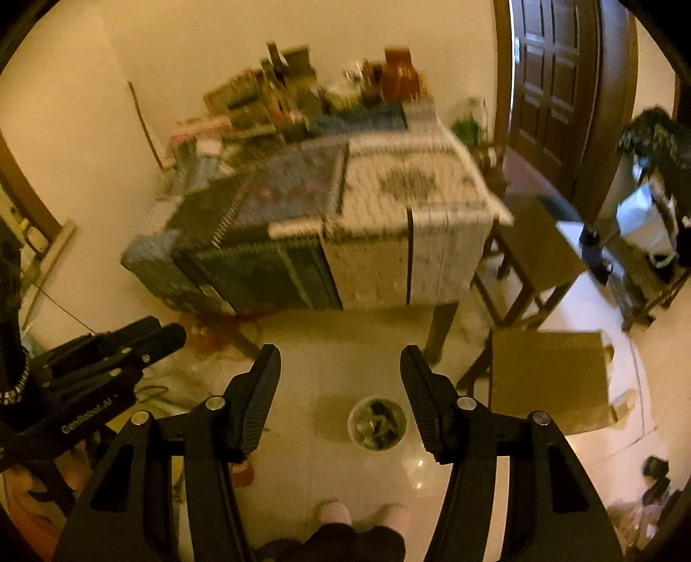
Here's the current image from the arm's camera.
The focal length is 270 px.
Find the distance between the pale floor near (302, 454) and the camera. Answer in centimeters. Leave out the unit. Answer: 78.7
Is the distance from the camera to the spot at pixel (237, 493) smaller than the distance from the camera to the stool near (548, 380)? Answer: No
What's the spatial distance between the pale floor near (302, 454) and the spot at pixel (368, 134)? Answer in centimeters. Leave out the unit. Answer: 98.4
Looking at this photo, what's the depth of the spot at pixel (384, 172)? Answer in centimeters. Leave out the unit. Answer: 42.4
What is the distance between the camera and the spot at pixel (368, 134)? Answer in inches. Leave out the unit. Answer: 20.8
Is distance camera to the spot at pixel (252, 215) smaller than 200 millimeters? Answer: No
